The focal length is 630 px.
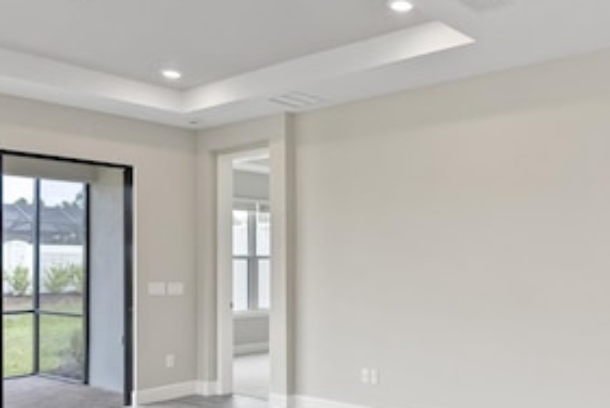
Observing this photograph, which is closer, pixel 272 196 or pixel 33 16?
pixel 33 16

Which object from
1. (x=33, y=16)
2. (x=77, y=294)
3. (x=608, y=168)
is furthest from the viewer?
(x=77, y=294)

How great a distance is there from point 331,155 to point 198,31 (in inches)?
62.9

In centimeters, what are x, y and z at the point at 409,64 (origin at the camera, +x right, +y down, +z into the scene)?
(78, -100, 471)

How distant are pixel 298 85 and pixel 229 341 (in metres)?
3.15

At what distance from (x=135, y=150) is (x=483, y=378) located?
4187 mm

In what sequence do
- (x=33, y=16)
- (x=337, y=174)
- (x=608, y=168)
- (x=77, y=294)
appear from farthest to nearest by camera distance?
(x=77, y=294)
(x=337, y=174)
(x=33, y=16)
(x=608, y=168)

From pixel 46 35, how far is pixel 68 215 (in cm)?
227

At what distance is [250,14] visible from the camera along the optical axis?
179 inches

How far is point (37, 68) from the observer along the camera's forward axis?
585 cm

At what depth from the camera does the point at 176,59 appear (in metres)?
5.66

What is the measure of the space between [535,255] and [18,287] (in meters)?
4.65

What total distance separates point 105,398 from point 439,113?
15.0 ft

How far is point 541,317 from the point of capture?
4.24 metres

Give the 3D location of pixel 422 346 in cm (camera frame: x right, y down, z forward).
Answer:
(96, 116, 504)

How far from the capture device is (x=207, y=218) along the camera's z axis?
733 centimetres

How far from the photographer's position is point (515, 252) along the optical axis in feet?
14.6

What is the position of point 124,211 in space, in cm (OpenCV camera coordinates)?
(-169, 13, 696)

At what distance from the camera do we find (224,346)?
23.7ft

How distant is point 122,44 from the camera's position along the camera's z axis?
537cm

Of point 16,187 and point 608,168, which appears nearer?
point 608,168

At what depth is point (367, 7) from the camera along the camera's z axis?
4.25m
